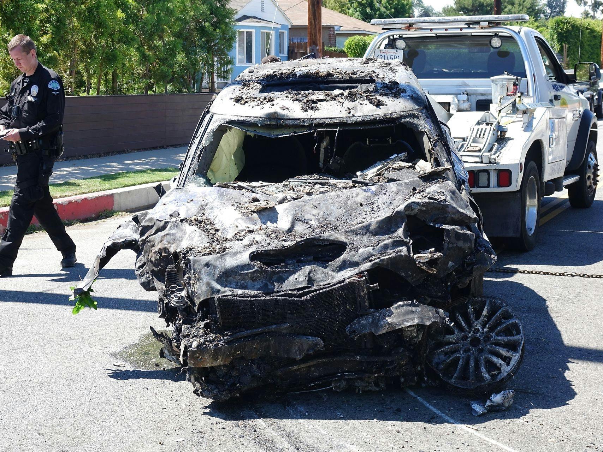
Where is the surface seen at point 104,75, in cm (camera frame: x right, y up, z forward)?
(-449, 343, 1686)

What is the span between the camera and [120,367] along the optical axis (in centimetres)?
490

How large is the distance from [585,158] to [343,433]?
737 centimetres

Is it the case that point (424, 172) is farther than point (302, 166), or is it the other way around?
point (302, 166)

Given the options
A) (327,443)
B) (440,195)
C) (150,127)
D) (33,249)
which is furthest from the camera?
(150,127)

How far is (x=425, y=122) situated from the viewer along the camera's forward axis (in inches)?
214

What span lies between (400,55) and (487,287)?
3.95 metres

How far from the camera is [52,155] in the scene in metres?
7.35

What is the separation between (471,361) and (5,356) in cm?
314

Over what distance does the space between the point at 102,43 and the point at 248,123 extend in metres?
11.0

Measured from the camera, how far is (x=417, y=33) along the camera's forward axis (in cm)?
962

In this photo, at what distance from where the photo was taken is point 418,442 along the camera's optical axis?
371 cm

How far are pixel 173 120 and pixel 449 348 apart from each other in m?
13.8

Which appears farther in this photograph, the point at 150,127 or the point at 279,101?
the point at 150,127

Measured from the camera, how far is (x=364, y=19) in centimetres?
6771

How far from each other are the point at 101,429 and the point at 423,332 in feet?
5.97

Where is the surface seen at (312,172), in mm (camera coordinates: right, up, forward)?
(89, 435, 5988)

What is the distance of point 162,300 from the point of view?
4294 mm

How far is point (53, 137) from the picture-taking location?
24.2 feet

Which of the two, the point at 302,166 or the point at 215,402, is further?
the point at 302,166

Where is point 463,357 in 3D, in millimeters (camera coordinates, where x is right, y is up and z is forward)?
(951, -770, 4290)

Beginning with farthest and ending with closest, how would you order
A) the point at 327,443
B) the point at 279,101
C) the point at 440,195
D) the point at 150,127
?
the point at 150,127 > the point at 279,101 > the point at 440,195 > the point at 327,443

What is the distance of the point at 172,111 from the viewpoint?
56.0 ft
